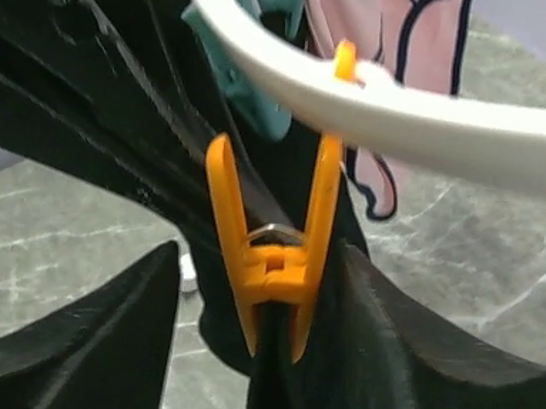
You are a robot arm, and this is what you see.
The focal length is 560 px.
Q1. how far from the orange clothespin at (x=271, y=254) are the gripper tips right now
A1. Roughly 22 mm.

